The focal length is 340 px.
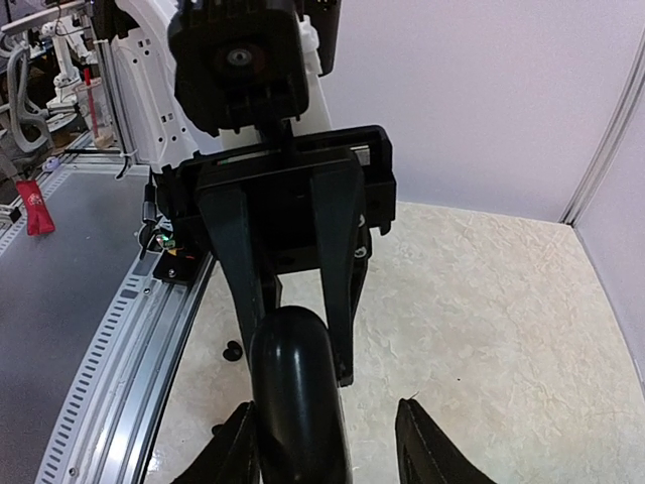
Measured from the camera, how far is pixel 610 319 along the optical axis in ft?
1.493

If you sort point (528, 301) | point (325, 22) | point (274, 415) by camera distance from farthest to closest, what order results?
point (528, 301) → point (325, 22) → point (274, 415)

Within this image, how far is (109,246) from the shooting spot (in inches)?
20.22

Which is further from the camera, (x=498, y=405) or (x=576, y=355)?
(x=576, y=355)

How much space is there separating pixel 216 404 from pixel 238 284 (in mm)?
307

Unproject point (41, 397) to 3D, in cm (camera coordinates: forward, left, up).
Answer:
(31.4, 37.3, -20.7)

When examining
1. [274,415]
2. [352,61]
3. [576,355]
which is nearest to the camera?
[274,415]

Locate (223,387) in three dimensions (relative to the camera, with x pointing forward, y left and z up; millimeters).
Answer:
(369, 119, -173)

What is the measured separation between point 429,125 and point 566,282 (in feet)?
1.264

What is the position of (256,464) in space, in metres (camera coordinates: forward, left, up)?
(0.084, 0.020, -0.065)

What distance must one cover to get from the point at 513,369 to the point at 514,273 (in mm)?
186

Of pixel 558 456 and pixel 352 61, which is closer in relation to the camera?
pixel 558 456

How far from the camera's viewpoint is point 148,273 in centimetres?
48.1

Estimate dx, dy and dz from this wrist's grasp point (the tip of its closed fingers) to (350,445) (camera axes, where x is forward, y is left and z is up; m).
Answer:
(0.240, -0.027, -0.172)

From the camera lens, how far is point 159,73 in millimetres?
356

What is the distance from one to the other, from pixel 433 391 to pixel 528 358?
6.31 inches

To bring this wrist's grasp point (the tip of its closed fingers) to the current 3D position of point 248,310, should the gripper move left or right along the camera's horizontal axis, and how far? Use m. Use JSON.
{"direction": "left", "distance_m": 0.027}

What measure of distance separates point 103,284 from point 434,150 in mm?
626

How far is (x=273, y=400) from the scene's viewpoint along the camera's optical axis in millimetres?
83

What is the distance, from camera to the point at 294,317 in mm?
96

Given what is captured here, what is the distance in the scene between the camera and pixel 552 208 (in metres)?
0.673

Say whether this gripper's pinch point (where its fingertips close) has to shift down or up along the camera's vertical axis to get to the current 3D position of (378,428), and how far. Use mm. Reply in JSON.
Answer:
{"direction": "down", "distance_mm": 159}

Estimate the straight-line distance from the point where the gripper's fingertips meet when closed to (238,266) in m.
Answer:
0.060

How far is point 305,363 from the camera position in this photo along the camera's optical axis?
0.088 m

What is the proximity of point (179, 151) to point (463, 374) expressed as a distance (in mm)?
464

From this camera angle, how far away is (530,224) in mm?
624
